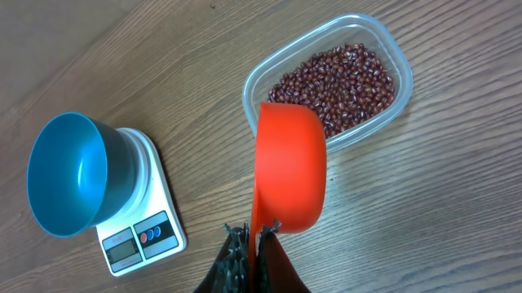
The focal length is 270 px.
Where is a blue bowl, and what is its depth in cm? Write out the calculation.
Pixel: (82, 167)
Edges: (28, 192), (129, 146)
Size in pixels = sqrt((129 - 28)**2 + (192 - 146)**2) = 111 px
Actual size ~ 16.5 cm
Distance = focal length * actual size / size in pixels = 270 * 16.5 / 111 = 40.1 cm
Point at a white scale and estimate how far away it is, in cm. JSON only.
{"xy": [142, 237], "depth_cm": 39.6}
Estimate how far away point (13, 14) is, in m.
0.429
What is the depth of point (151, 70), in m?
0.450
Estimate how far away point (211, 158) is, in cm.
38.5
